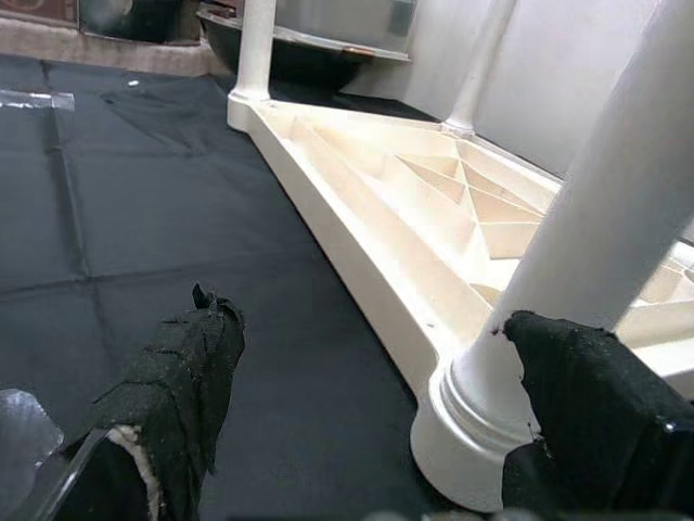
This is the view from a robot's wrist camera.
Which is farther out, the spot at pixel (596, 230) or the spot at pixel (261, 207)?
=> The spot at pixel (261, 207), I'd say.
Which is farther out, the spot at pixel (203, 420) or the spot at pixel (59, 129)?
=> The spot at pixel (59, 129), I'd say.
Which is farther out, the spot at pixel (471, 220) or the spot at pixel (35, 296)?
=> The spot at pixel (471, 220), I'd say.
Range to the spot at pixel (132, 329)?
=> That's 20.0 cm.
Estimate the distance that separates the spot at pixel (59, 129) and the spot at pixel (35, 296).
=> Somewhere around 24.0 cm.
